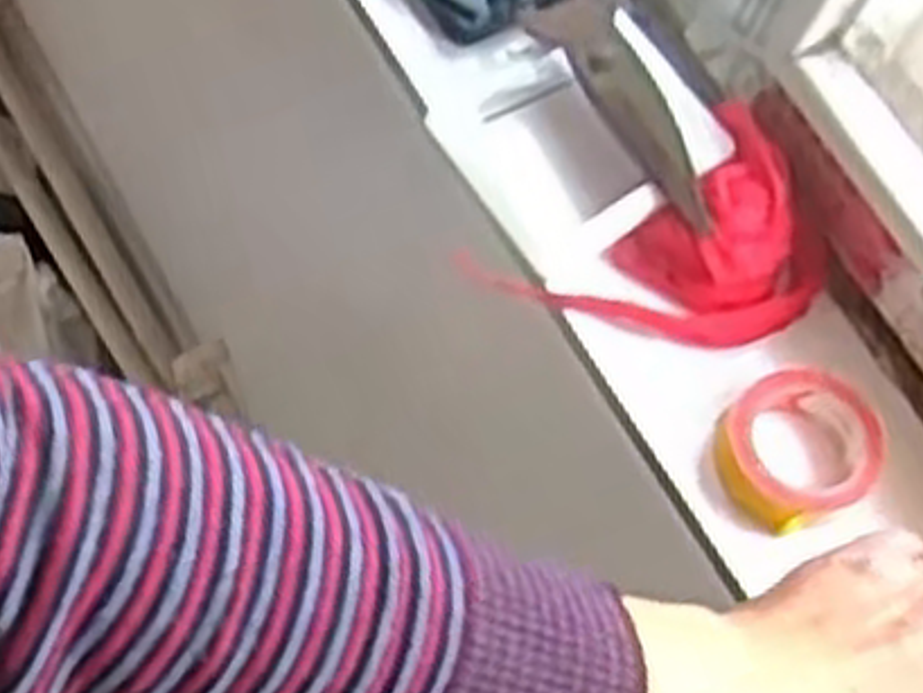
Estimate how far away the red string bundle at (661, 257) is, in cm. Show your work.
Opposite edges: (496, 288), (748, 107)
Real size ~ 11.5 cm
Apparent size = sqrt((748 - 496)**2 + (288 - 107)**2) = 310 px
Focal length ~ 1650 px
Depth = focal length * real size / apparent size = 1650 * 11.5 / 310 = 61.2 cm
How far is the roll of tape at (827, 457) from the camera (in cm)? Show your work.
Opposite edges: (709, 451), (886, 451)
Real size ~ 6.4 cm
Apparent size = 886 - 709 = 177 px
Depth = focal length * real size / apparent size = 1650 * 6.4 / 177 = 59.7 cm
